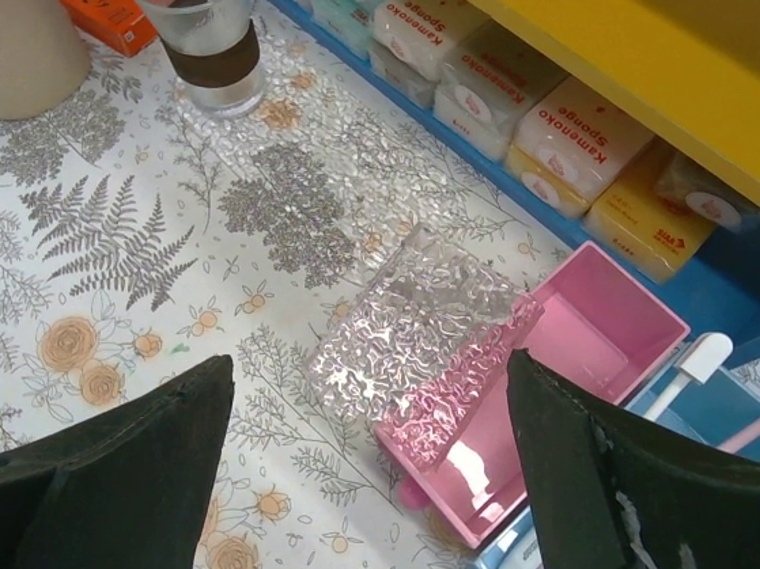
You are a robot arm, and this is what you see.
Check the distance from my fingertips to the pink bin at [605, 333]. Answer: 10.1 in
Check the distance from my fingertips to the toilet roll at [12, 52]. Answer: 16.4 in
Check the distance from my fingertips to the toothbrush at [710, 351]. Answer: 8.1 in
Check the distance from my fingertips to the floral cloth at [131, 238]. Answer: 12.5 in
